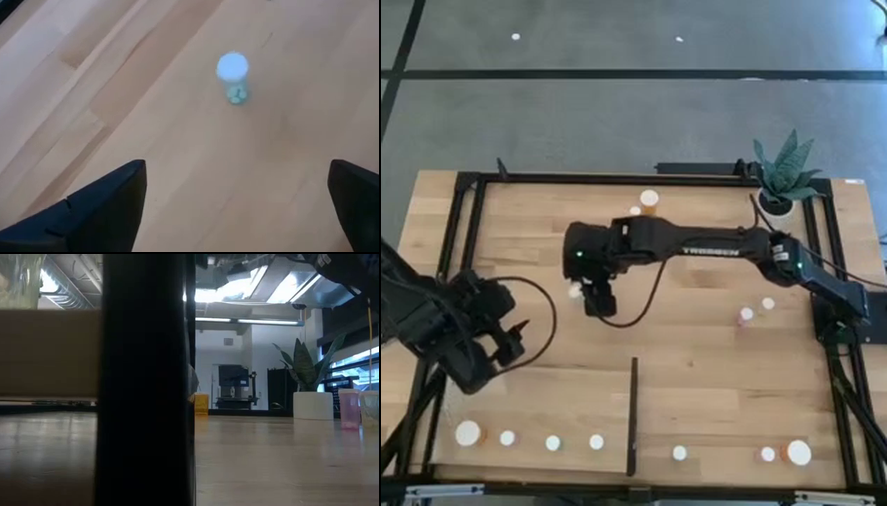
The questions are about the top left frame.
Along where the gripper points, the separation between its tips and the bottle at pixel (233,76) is 171 mm.
